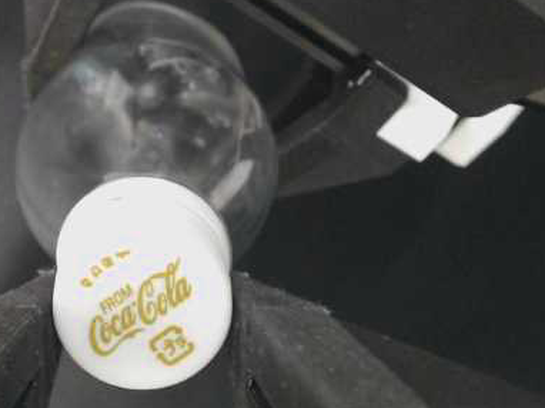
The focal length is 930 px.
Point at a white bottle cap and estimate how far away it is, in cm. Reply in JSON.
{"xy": [143, 303], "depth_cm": 14.0}
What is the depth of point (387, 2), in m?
0.13
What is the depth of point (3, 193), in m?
0.33
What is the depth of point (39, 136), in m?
0.20
